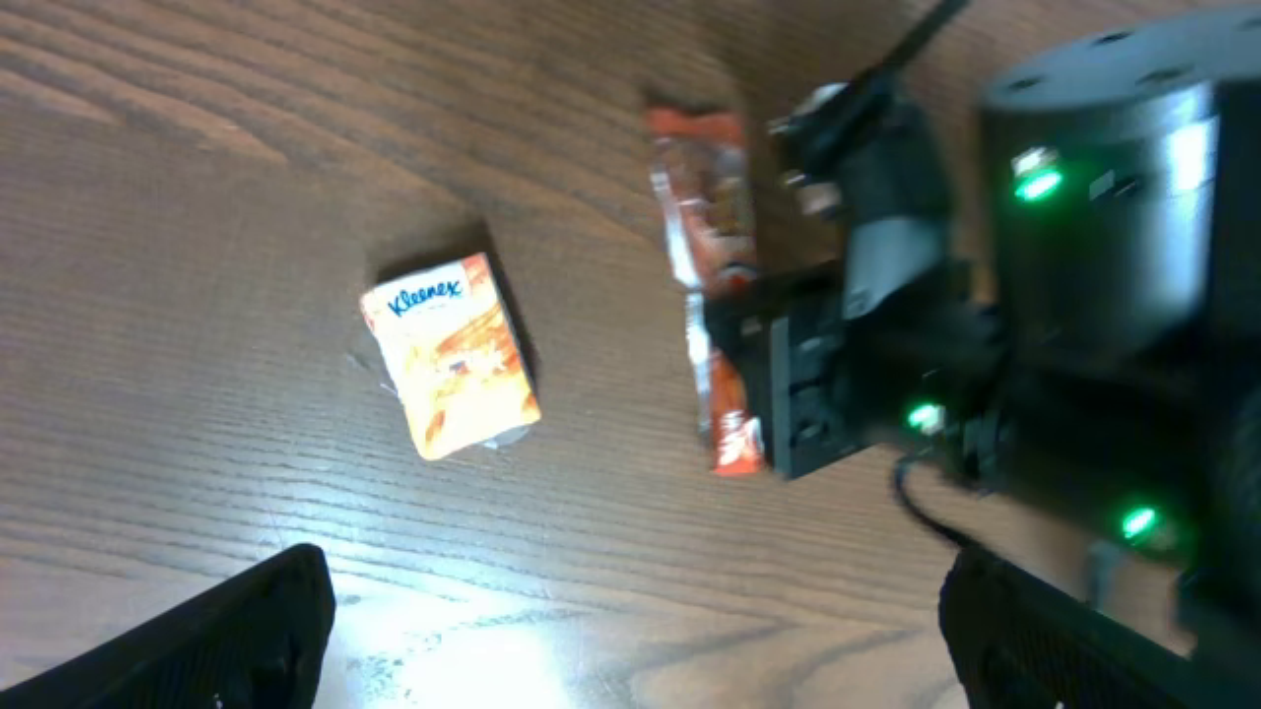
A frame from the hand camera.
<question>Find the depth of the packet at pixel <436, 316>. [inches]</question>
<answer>10.1 in.</answer>
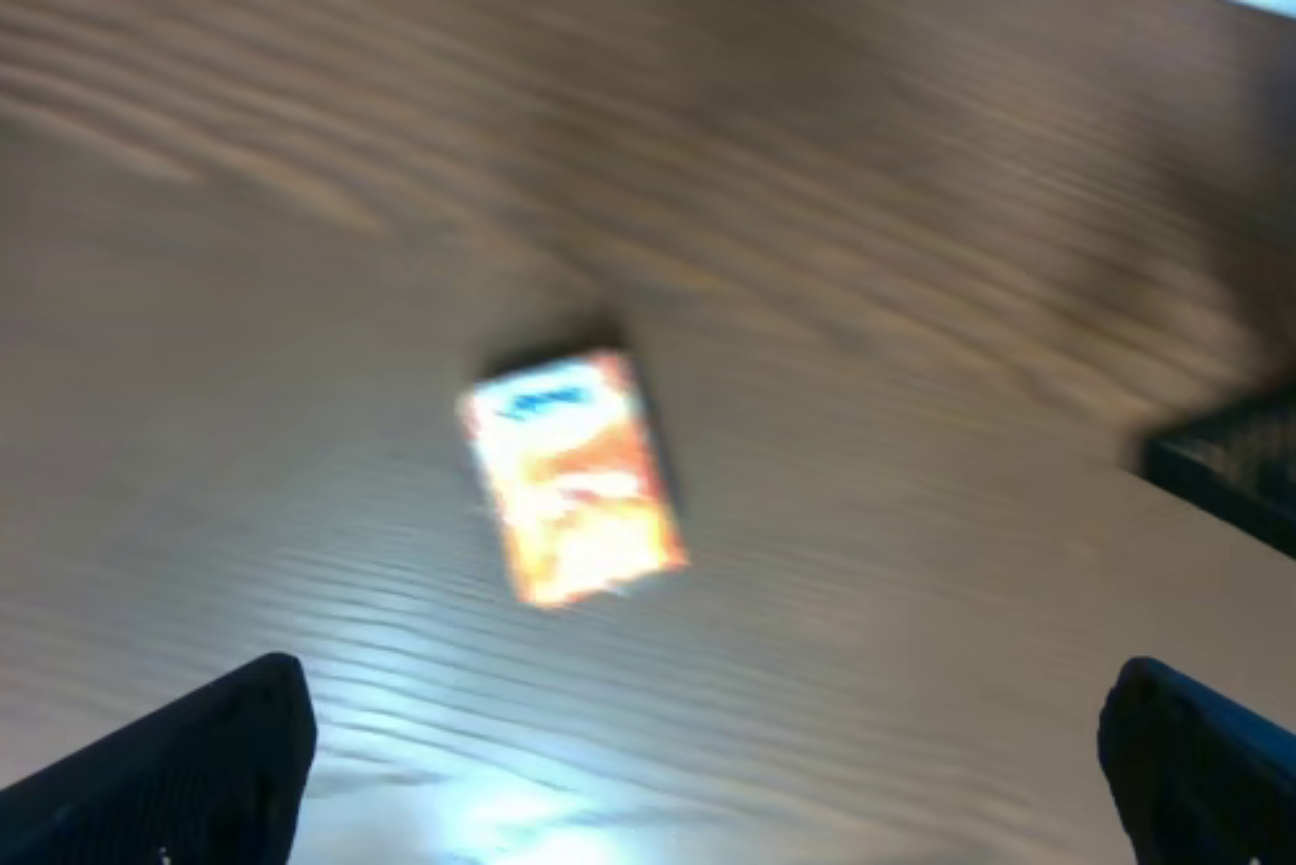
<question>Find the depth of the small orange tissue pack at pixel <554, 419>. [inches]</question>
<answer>10.5 in.</answer>
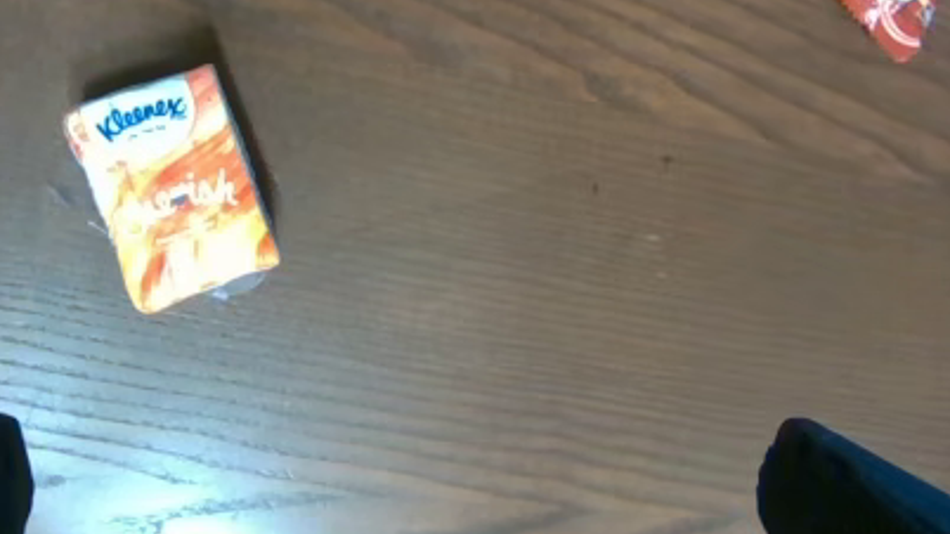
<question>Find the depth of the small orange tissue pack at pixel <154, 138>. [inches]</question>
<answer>10.1 in.</answer>
